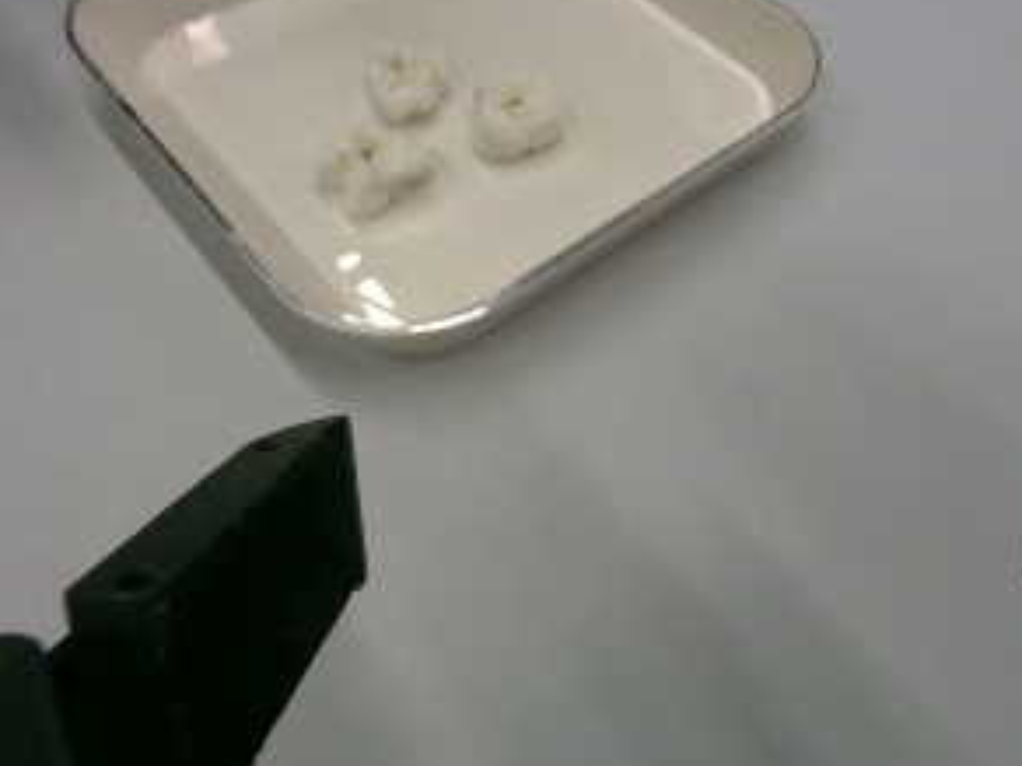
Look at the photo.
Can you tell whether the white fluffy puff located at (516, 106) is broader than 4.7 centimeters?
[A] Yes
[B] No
[B] No
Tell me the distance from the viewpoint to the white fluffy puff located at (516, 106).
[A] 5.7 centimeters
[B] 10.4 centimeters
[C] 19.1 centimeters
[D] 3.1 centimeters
[C] 19.1 centimeters
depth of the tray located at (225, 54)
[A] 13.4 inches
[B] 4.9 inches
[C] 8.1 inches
[C] 8.1 inches
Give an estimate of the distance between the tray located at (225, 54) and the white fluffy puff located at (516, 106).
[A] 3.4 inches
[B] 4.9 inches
[A] 3.4 inches
